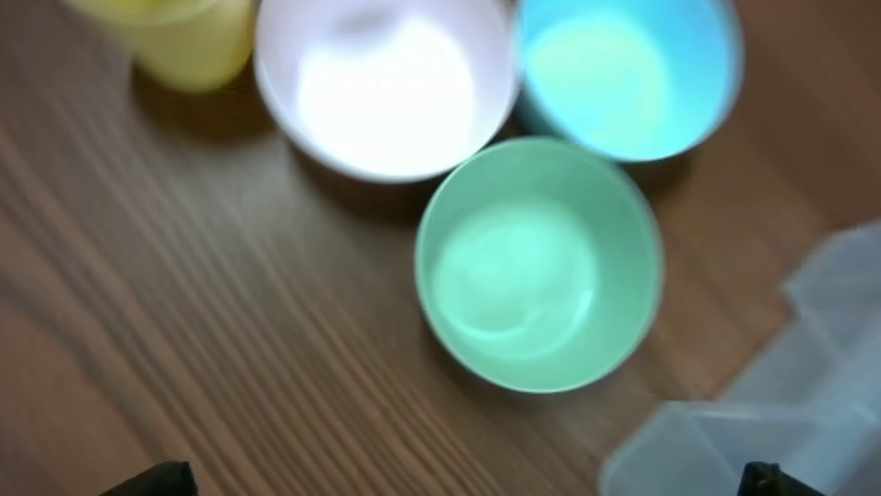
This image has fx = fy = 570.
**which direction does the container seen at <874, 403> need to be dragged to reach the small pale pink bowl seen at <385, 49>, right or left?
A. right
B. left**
B. left

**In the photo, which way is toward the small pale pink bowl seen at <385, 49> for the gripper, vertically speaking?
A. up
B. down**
A. up

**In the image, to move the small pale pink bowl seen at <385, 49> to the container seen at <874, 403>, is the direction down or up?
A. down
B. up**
A. down

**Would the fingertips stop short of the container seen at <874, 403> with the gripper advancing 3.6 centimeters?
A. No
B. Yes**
B. Yes

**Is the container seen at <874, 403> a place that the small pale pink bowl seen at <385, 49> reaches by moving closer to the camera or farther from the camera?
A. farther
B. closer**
B. closer

